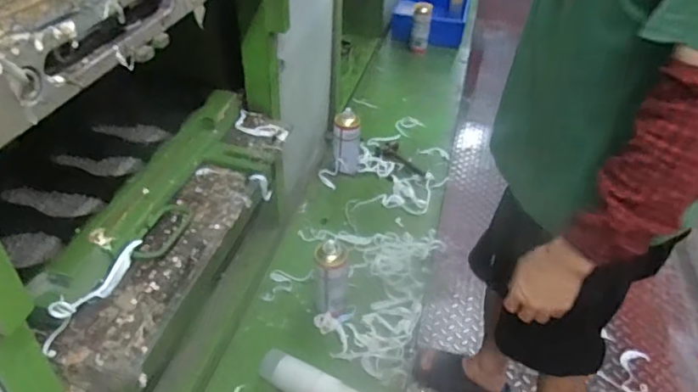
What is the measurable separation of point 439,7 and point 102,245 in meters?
2.145

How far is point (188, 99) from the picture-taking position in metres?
0.944

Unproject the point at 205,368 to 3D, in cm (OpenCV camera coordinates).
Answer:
(-24.3, 29.3, 89.9)

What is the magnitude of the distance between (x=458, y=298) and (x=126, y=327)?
1.120 meters

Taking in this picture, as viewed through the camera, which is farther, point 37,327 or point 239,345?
point 239,345

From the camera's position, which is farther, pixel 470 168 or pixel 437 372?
pixel 470 168

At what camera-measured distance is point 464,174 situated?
2.076 metres

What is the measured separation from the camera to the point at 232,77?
41.80 inches

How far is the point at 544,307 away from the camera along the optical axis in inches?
27.74

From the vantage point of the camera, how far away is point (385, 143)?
4.899ft

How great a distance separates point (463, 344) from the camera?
4.663 ft

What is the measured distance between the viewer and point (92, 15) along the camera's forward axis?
427 millimetres

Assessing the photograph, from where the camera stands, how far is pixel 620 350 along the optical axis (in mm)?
1447

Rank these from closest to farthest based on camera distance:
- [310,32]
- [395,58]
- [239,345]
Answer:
[239,345] → [310,32] → [395,58]

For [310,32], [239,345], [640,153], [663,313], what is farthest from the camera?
[663,313]

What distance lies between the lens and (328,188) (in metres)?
1.299

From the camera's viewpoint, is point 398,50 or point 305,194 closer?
point 305,194

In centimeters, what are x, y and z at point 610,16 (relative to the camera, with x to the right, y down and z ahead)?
(32.7, -22.4, 66.1)

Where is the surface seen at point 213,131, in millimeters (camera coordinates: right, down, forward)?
(-227, -108, 889)

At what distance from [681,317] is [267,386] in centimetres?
129.8

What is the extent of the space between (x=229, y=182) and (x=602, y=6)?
57.3cm

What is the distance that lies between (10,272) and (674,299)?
1.742 meters

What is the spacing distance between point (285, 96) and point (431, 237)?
464 mm
